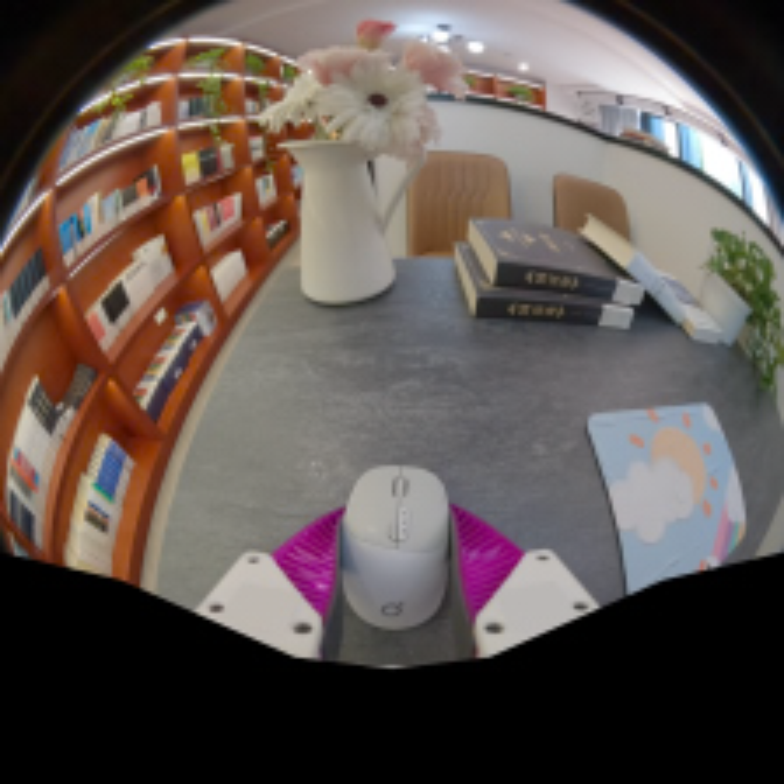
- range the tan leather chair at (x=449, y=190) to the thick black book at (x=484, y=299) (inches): 36.5
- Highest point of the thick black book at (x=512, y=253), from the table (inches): 2.7
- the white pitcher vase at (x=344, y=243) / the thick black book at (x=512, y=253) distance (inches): 7.7
